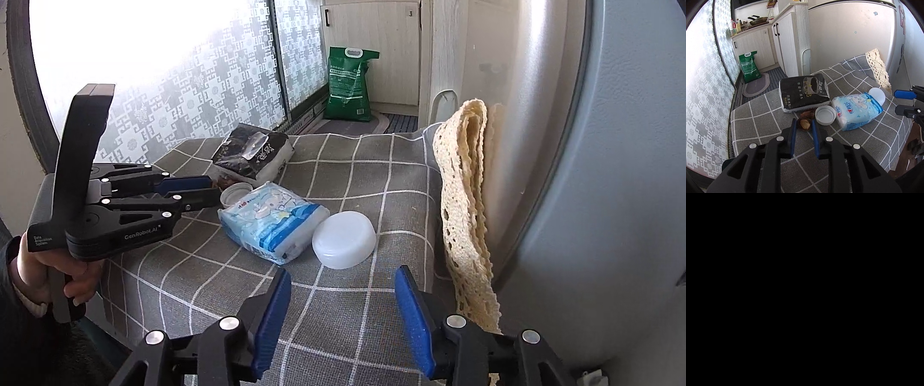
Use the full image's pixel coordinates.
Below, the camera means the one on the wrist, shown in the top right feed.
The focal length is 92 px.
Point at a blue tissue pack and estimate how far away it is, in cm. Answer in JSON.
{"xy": [855, 111], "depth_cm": 11.0}
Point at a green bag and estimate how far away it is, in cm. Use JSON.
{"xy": [750, 67], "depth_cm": 102.4}
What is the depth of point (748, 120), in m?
0.12
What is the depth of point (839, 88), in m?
0.17
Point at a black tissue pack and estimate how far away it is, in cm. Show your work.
Location: (803, 93)
Endpoints: (780, 97), (827, 87)
Size in the image = √((827 - 780)² + (97 - 87)²) = 48 px
Actual size ≈ 7.7 cm
Depth = focal length · actual size / size in the image = 92 · 7.7 / 48 = 14.8 cm
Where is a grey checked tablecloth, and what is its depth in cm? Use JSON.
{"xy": [763, 119], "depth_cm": 12.7}
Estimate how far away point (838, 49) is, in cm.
27.0
